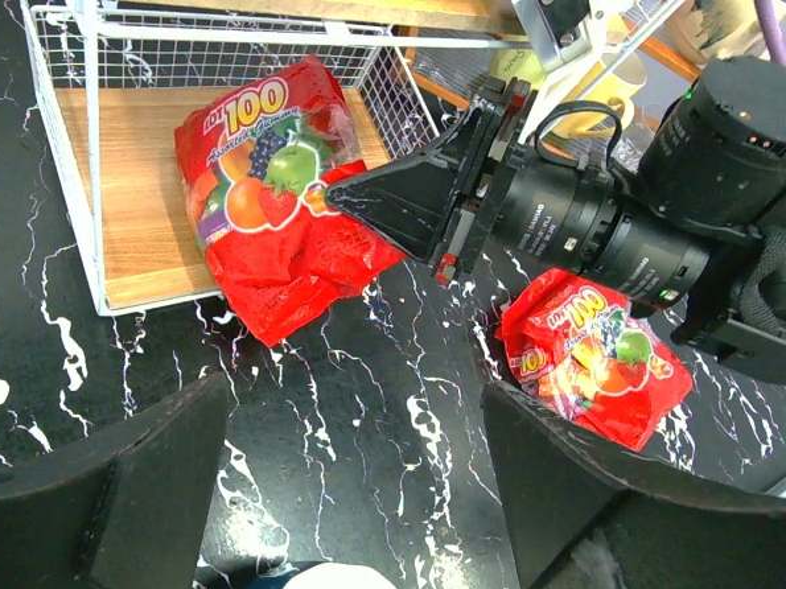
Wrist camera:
For the red bag located at (593, 362) to reach the bottom shelf board located at (153, 256), which vertical direction in the image does it need to move? Answer: up
What lateral direction in this image must the bottom shelf board located at (153, 256) travel to become aligned with the gripper? Answer: right
Would the gripper be moving toward the red bag located at (593, 362) if it traveled left? Answer: nope
